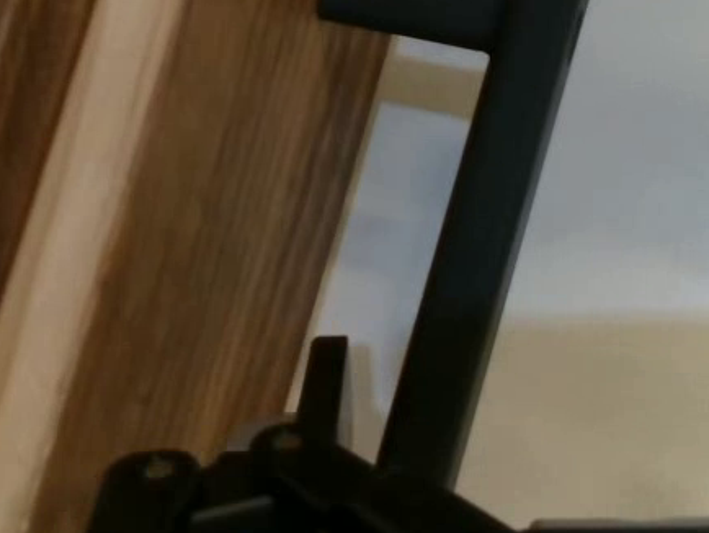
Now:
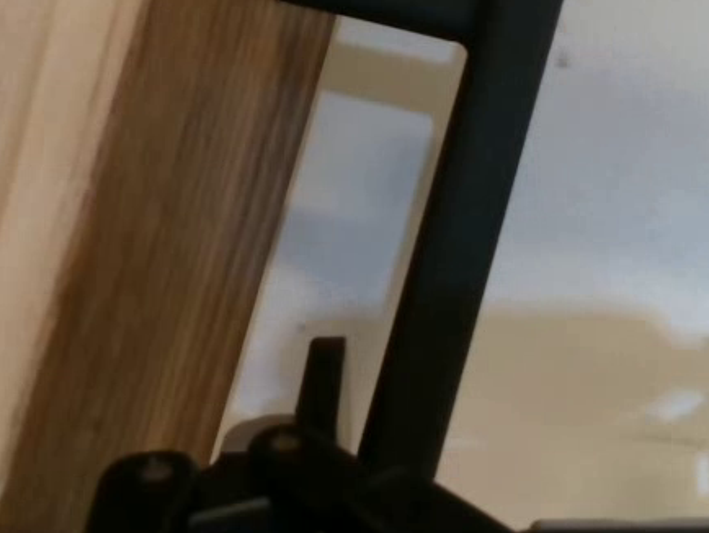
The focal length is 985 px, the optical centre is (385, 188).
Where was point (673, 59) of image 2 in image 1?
out of view
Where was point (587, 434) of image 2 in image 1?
out of view
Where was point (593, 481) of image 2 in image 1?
out of view
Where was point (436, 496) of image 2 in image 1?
on the gripper
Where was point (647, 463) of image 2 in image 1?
out of view
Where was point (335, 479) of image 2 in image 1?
on the gripper
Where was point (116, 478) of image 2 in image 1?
on the gripper
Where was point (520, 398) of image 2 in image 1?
out of view
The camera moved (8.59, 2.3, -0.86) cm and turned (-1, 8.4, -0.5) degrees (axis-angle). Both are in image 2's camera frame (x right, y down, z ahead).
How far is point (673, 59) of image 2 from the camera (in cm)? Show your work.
Match in image 1: out of view, so can't triangulate
Depth by eye ≈ 24.7 cm
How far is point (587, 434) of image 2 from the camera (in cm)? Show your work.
Match in image 1: out of view, so can't triangulate
Depth by eye ≈ 23.9 cm
